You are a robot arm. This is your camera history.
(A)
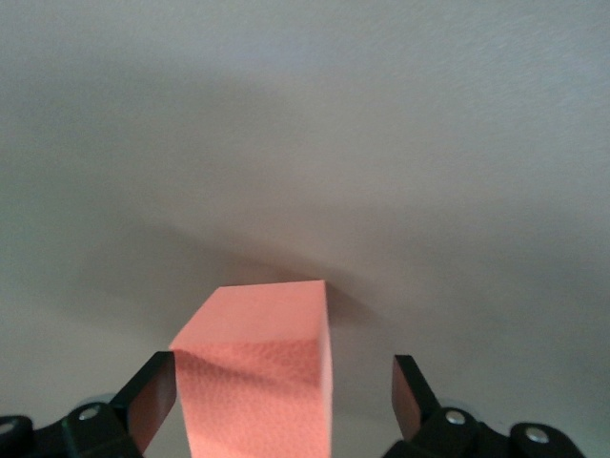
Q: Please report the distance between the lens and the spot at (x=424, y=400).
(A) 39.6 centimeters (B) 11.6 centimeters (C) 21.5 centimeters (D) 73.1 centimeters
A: B
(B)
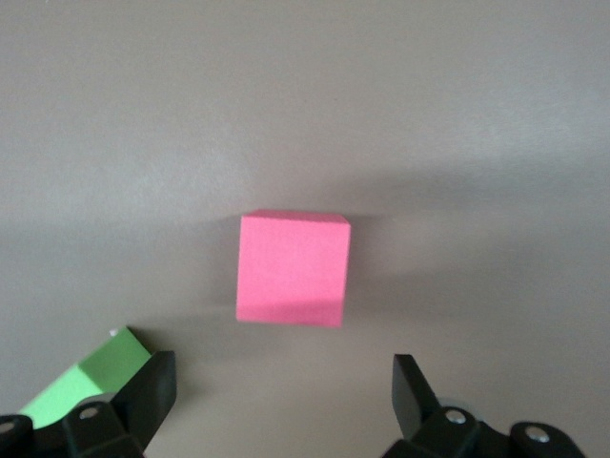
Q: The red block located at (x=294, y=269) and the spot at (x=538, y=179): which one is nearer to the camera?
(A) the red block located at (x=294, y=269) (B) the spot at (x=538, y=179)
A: A
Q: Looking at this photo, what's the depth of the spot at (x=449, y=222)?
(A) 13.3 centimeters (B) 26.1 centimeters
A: B
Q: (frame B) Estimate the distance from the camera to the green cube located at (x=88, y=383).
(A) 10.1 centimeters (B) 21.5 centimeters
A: B
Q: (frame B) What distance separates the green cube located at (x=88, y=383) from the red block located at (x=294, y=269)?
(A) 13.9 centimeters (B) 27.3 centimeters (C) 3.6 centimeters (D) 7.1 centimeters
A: A
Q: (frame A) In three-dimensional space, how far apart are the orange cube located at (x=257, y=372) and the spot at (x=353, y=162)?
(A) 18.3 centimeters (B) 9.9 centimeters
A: B
